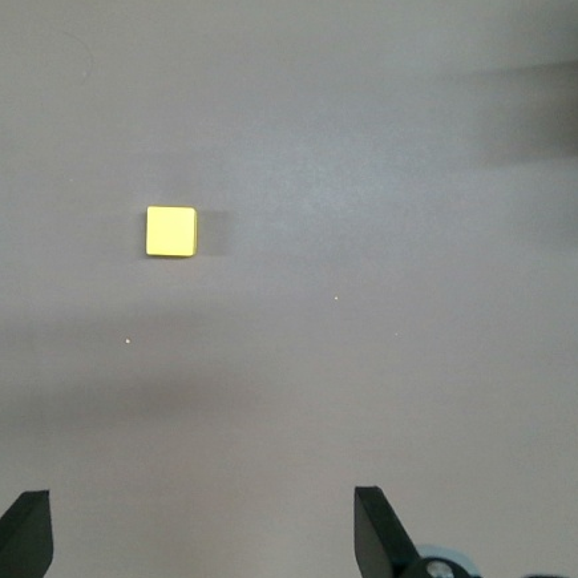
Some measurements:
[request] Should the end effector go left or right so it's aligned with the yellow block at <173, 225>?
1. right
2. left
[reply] 2
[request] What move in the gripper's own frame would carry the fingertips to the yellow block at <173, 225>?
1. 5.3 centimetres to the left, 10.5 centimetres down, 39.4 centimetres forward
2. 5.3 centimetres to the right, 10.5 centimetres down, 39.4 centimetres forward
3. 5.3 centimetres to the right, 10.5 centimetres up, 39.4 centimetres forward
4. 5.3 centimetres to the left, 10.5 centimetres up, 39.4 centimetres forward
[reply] 4
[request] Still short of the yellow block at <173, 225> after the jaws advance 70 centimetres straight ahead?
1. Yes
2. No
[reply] 2
